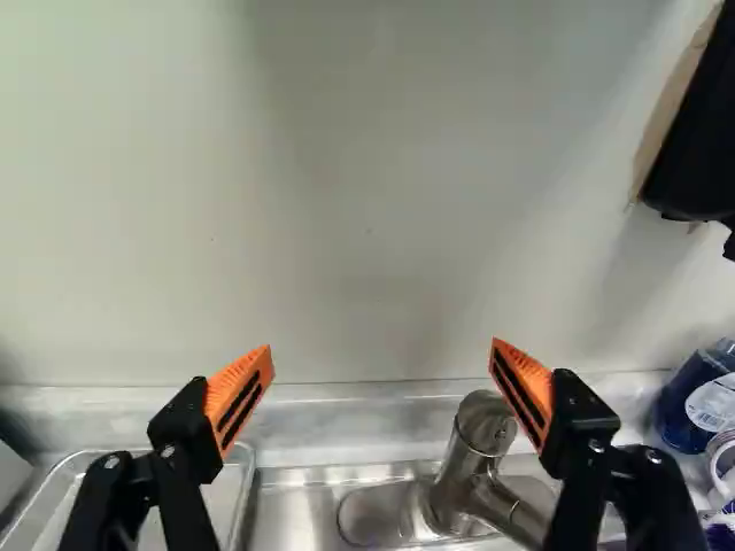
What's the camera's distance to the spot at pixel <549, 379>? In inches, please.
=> 5.2 inches.
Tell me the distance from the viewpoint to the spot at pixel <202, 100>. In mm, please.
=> Depth: 189 millimetres.
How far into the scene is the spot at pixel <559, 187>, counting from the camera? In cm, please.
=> Approximately 24.2 centimetres.
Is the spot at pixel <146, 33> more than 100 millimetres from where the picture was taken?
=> yes
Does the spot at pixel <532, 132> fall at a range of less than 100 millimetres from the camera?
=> no
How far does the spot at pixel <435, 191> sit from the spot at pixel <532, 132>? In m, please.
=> I'd say 0.085 metres.
